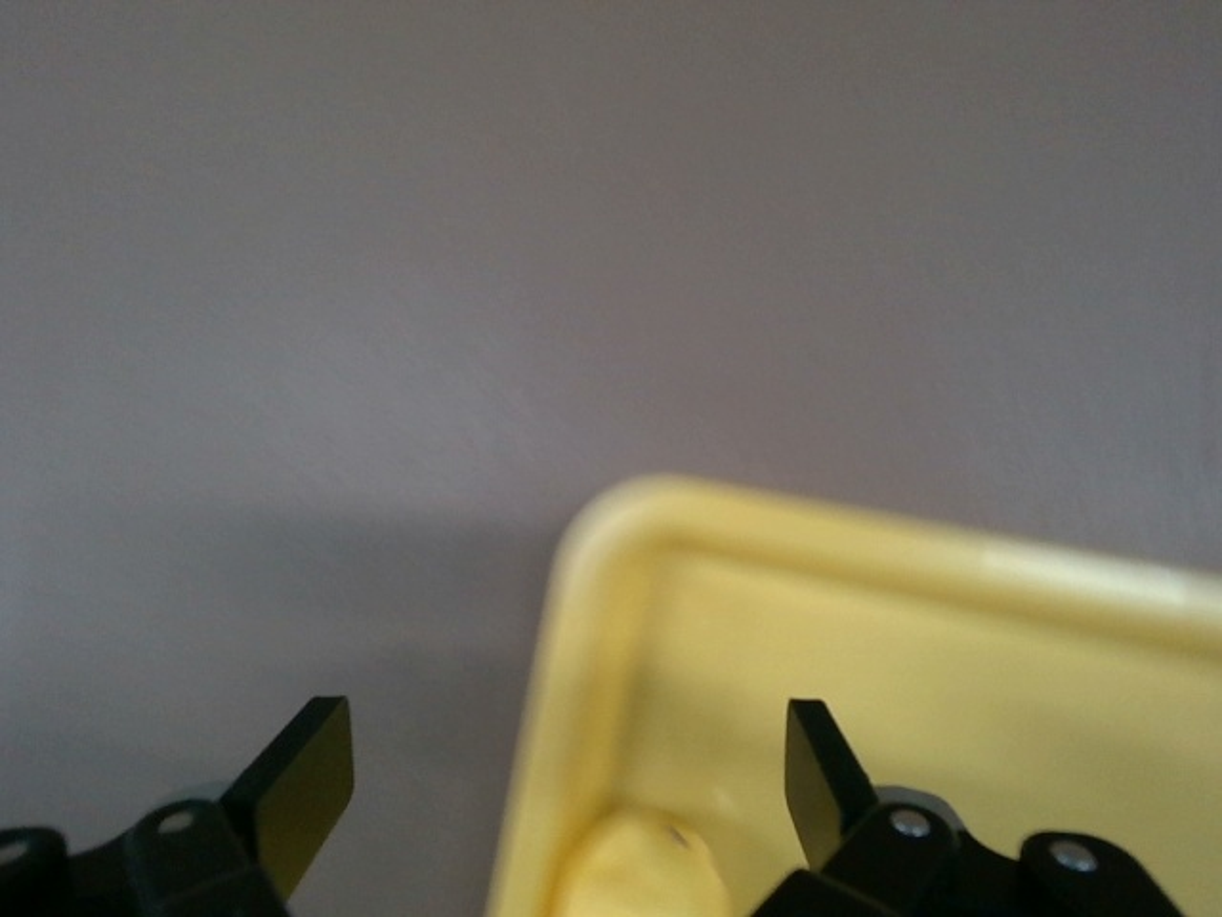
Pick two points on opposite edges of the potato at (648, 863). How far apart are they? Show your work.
True span ≈ 4.9 cm
Opposite edges: (566, 863), (715, 863)
Span in pixels = 715 - 566 = 149 px
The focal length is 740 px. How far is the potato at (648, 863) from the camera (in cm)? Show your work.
Distance from the camera = focal length × true span / span in pixels = 740 × 4.9 / 149 = 24.3 cm
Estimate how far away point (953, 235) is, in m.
0.245
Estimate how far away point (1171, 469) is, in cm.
22.4
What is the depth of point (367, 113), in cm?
31.2
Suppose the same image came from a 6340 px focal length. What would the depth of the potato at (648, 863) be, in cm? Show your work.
Distance from the camera = focal length × true span / span in pixels = 6340 × 4.9 / 149 = 208.5 cm
